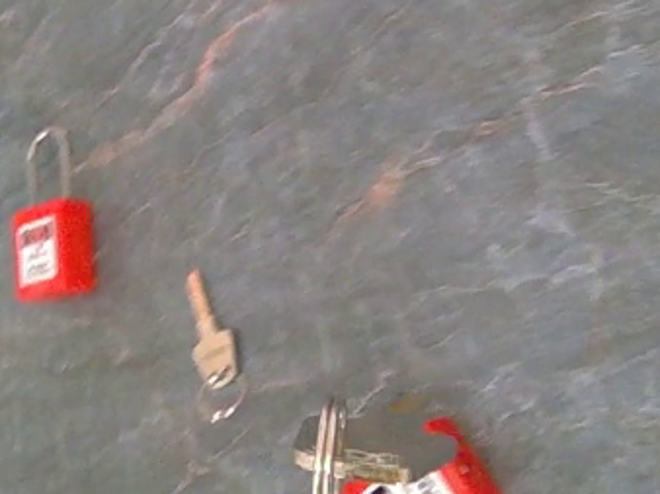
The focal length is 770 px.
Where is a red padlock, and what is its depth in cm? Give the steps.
Location: (53, 233)
Edge pixels: (15, 216), (93, 211)
Size in the image = √((93 - 15)² + (216 - 211)²) = 78 px
Physical size ≈ 4.0 cm
Depth = focal length · physical size / size in the image = 770 · 4.0 / 78 = 39.5 cm
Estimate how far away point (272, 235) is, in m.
0.323
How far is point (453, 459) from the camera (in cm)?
25.6
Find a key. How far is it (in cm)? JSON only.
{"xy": [213, 352], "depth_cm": 33.2}
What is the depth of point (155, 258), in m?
0.359
